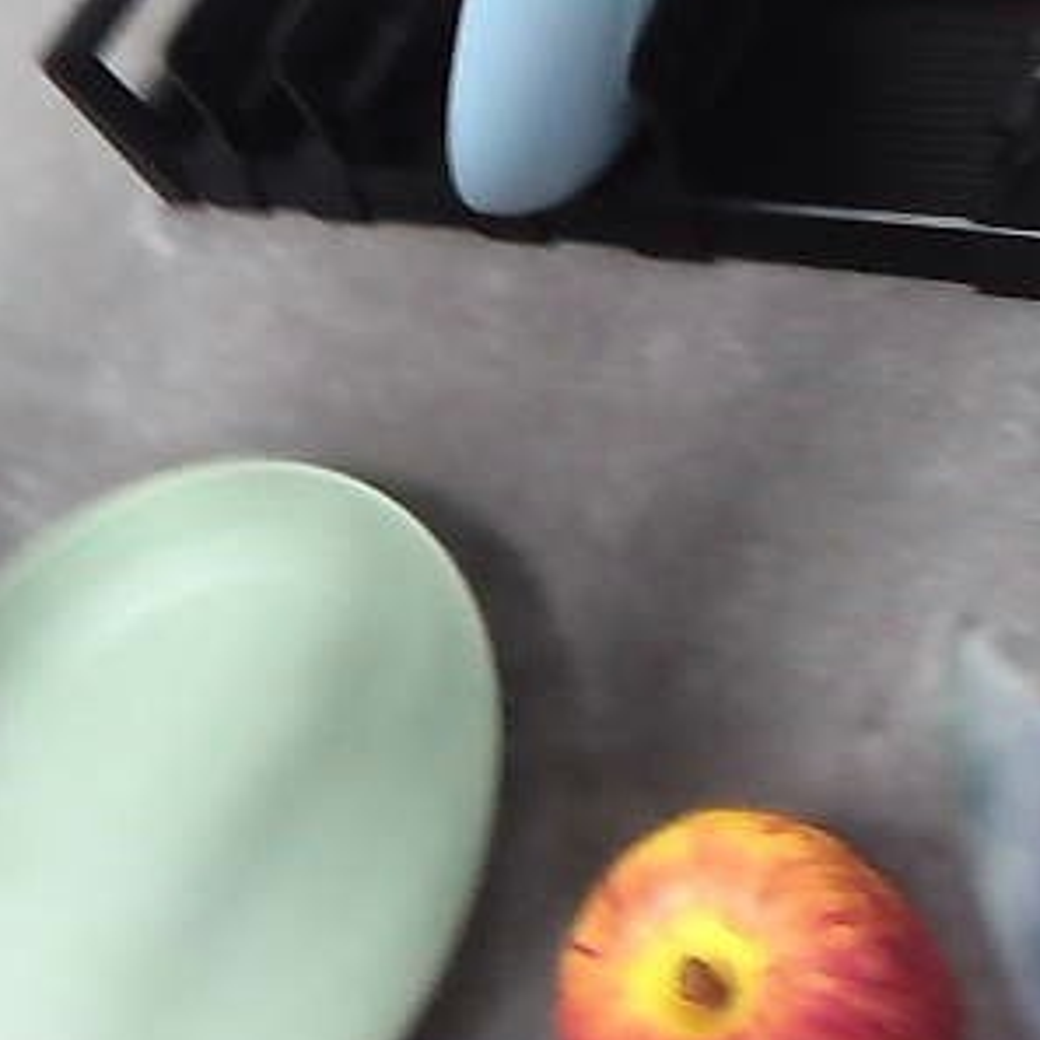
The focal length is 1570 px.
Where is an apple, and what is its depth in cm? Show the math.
Position in the image: (758, 999)
Opposite edges: (558, 1004), (957, 1004)
Size in pixels = 957 - 558 = 399 px
Actual size: about 7.1 cm
Distance = focal length * actual size / size in pixels = 1570 * 7.1 / 399 = 27.9 cm
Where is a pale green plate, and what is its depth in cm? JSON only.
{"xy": [218, 835], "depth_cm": 40.9}
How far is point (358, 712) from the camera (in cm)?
41.2
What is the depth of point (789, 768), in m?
0.358
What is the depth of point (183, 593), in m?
0.452
